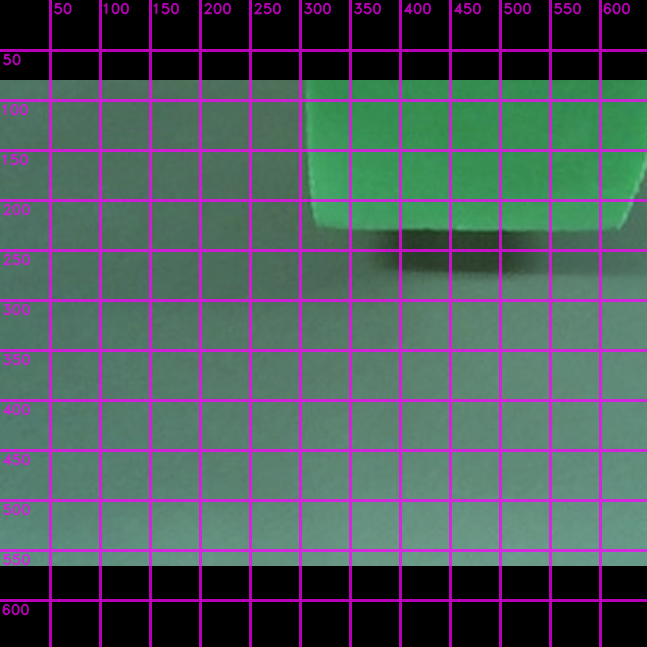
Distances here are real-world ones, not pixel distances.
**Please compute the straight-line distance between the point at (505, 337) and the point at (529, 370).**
Around 9 millimeters.

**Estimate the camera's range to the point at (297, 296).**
Around 197 millimeters.

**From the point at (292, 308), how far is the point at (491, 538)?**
Around 63 millimeters.

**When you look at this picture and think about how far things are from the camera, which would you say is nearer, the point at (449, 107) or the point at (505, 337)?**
The point at (449, 107).

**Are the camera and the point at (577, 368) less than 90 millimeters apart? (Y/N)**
N.

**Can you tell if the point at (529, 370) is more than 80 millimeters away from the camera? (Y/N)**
Y.

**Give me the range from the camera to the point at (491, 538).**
Around 172 millimeters.

